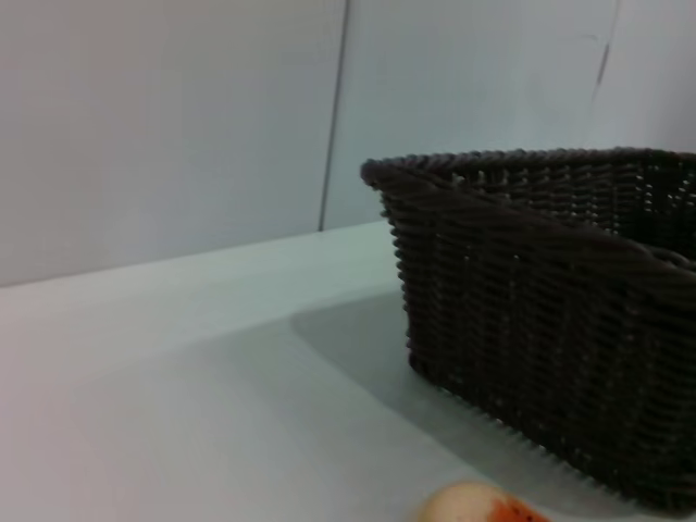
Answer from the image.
- camera depth of the spot at pixel (37, 200): 466 mm
- depth at the spot at pixel (140, 371): 412 mm
- the spot at pixel (605, 494) vs the spot at pixel (74, 169) farther: the spot at pixel (74, 169)
- depth of the spot at pixel (171, 400): 390 mm
- range the spot at pixel (171, 400) to the spot at pixel (605, 494): 246 mm
- the spot at pixel (436, 467) depth (from camera): 364 mm
